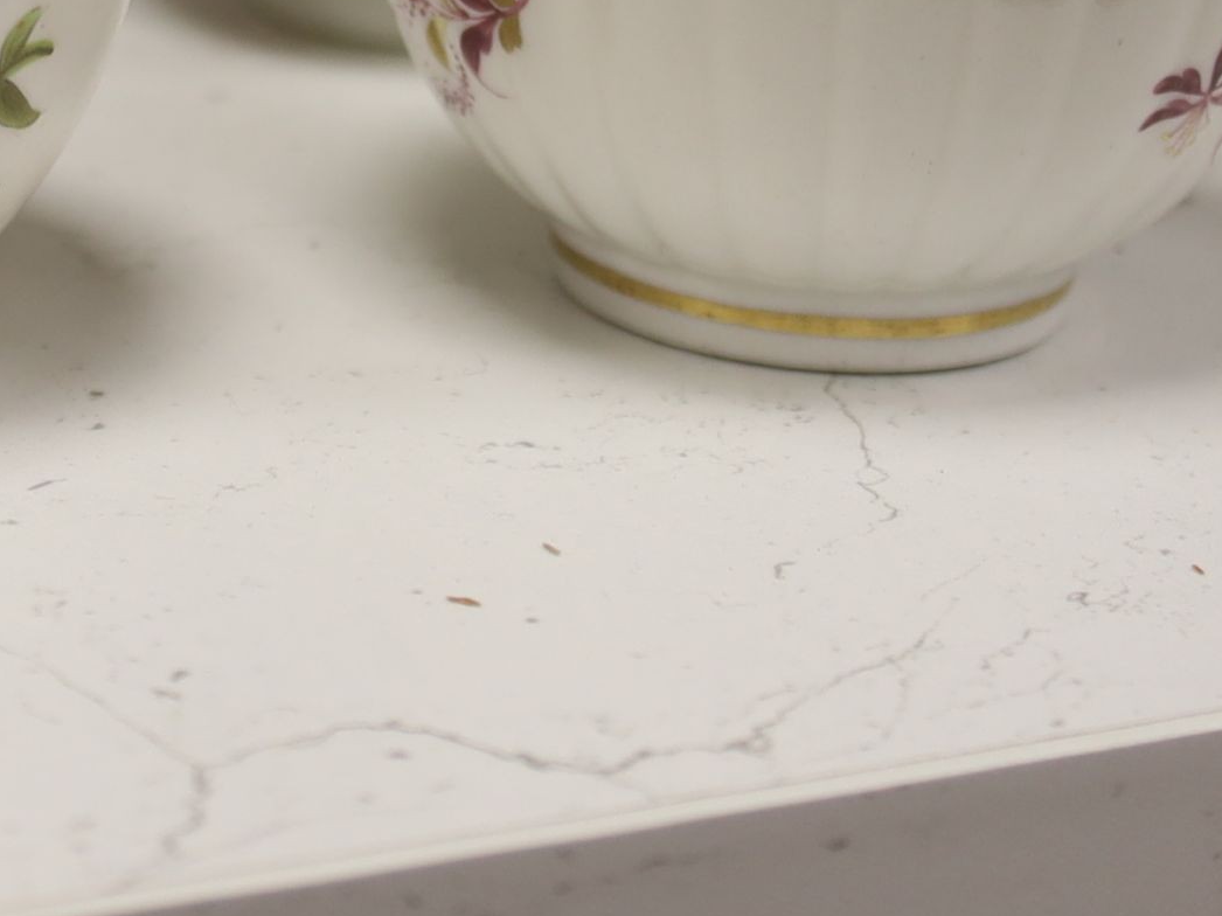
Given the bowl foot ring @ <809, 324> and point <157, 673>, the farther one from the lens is the bowl foot ring @ <809, 324>.
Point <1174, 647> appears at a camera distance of 13 in.
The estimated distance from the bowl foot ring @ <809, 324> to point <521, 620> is 2 in.
